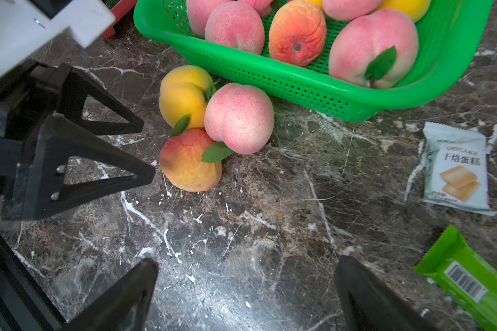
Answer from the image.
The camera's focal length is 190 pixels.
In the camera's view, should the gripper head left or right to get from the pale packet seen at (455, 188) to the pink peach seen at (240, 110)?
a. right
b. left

b. left

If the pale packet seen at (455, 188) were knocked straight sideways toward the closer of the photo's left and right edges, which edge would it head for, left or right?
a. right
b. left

a. right

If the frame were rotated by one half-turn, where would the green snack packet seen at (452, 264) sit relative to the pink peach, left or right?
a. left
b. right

a. left

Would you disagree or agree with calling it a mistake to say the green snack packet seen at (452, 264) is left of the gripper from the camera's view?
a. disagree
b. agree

b. agree

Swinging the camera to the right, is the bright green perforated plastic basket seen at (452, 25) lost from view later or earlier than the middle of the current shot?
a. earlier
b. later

b. later

